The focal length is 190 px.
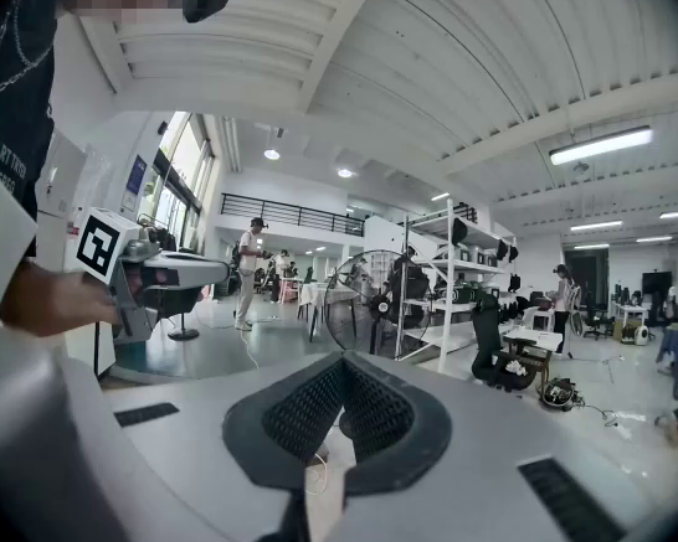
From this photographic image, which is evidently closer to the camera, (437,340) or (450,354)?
(437,340)

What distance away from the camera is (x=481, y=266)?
70.57 inches

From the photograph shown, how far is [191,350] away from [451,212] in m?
3.13

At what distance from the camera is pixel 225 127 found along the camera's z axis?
4.25 meters

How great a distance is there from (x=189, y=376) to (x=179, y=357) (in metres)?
0.42

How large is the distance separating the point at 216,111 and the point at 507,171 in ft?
12.98

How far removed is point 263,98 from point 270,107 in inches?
4.70

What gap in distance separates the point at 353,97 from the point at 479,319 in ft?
8.41

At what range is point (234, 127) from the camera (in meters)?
4.27

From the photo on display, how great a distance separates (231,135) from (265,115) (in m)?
4.98

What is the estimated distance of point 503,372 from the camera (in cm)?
126.8

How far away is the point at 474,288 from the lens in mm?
1918

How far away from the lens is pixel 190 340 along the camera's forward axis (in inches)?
79.16

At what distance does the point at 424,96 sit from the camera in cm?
131.1

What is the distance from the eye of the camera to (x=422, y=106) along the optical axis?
1438 millimetres

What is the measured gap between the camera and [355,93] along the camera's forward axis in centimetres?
140.6

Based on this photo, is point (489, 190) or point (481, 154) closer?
point (481, 154)

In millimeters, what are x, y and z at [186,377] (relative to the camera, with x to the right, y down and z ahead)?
(-1349, 960, 1288)

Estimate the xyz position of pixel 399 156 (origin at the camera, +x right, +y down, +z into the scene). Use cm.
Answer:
(74.9, -142.2, 204.6)

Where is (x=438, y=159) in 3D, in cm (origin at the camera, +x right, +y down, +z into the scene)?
(144.9, -161.5, 226.8)

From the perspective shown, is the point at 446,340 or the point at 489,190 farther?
the point at 489,190
